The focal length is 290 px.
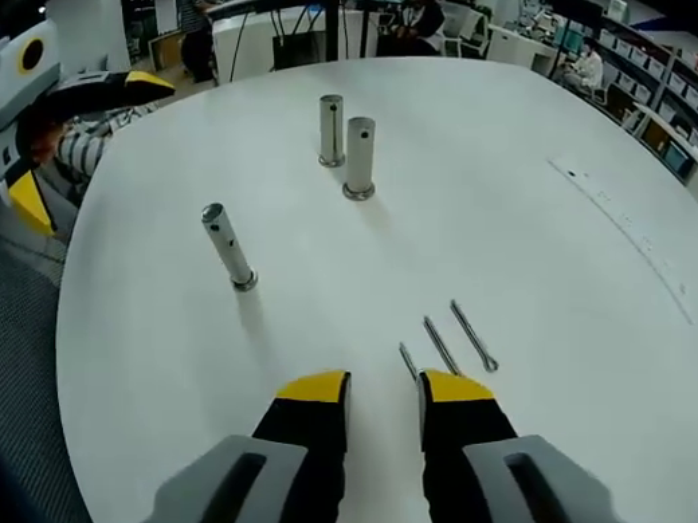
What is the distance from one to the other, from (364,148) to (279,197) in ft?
0.269

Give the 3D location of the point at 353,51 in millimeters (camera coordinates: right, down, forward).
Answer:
(6, -1438, 1568)

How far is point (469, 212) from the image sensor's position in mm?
216

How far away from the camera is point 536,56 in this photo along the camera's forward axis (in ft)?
7.189

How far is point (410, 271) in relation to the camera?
183mm

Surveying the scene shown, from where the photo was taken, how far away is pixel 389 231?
0.666 feet

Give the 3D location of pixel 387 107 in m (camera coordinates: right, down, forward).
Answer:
(0.048, -0.202, 0.333)

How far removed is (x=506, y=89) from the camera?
1.467ft

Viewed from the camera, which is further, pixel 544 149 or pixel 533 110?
pixel 533 110

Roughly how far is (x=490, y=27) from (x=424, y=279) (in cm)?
362.8

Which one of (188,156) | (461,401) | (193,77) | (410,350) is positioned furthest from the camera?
(193,77)

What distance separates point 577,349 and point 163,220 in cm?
34.3

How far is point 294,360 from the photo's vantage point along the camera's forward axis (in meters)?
0.149

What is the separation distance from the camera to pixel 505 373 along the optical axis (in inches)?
5.49

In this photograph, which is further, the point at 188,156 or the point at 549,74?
the point at 549,74

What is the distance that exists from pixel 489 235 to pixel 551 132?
12.33 inches

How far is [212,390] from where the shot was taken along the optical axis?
0.443ft

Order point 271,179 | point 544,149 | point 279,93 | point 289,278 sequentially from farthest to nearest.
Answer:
point 279,93 → point 544,149 → point 271,179 → point 289,278

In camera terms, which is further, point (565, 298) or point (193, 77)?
point (193, 77)

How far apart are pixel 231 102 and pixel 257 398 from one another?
0.406m

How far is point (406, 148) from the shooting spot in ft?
0.890

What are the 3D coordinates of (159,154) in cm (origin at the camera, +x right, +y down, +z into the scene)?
(-24.1, -12.8, 27.9)

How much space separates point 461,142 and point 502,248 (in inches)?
6.09
